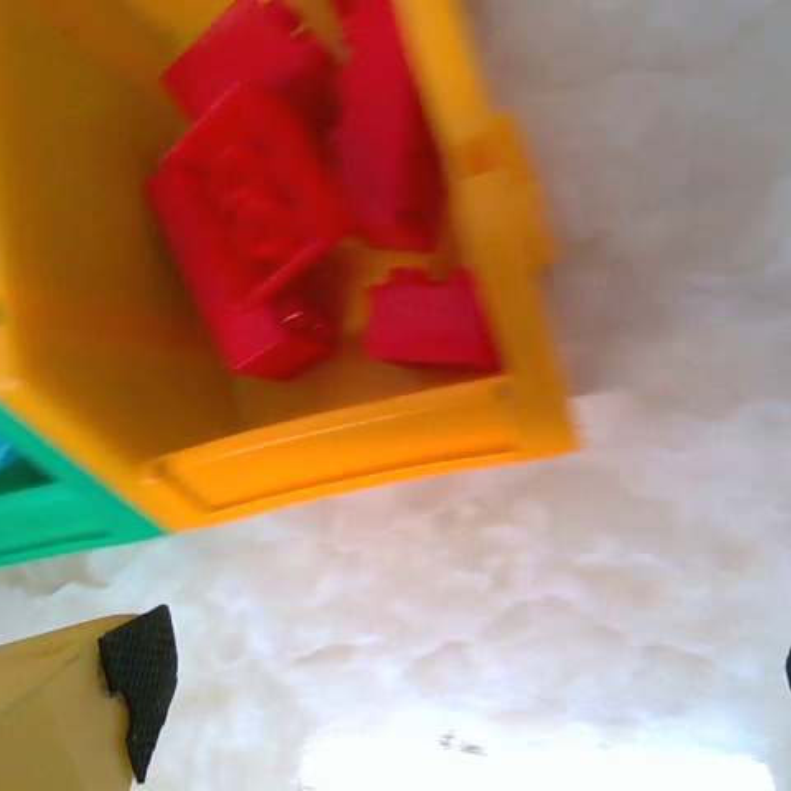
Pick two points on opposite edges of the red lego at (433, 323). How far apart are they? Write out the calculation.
True size ≈ 2.1 cm
Edges: (430, 364), (438, 282)
Size in the image = √((438 - 430)² + (364 - 282)²) = 82 px
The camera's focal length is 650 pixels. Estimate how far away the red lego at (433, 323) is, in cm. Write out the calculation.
Depth = focal length · true size / size in the image = 650 · 2.1 / 82 = 16.6 cm
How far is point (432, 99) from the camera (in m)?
0.119
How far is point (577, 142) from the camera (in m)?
0.189
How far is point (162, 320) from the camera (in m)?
0.184
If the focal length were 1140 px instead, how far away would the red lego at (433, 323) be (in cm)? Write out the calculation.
Depth = focal length · true size / size in the image = 1140 · 2.1 / 82 = 29.2 cm
